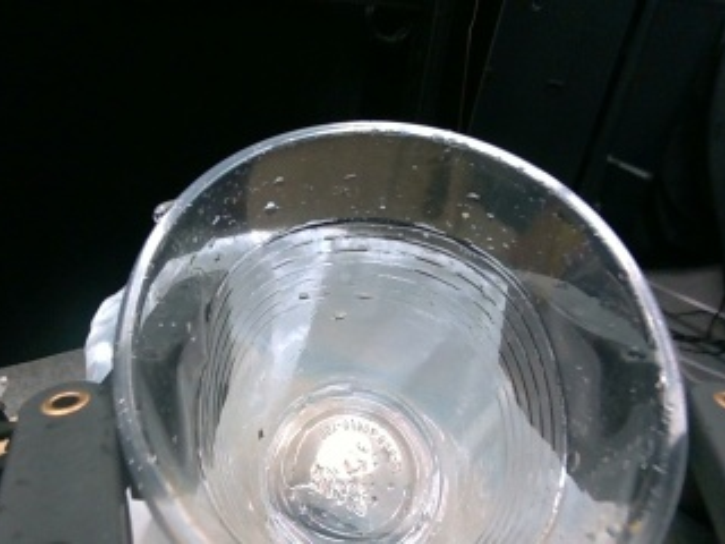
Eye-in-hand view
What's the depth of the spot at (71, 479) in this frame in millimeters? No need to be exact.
55mm, roughly.
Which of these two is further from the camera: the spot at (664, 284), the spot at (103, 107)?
The spot at (664, 284), I'd say.
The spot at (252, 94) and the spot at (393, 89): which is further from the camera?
That would be the spot at (393, 89).
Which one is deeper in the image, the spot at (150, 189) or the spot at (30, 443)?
The spot at (150, 189), it's more distant.
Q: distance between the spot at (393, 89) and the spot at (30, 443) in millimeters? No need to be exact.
Just about 1562mm.
